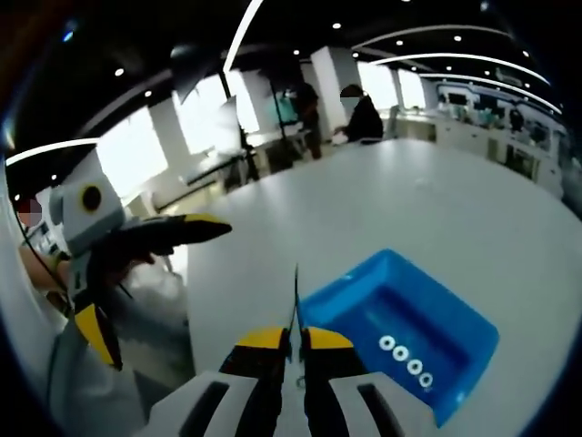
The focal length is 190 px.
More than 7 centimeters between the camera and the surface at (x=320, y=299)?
Yes
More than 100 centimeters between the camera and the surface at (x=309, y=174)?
No
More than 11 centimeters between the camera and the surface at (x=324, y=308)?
Yes
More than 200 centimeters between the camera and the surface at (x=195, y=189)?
Yes
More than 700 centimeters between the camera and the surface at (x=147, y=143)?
No
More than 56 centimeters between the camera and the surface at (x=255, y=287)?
No
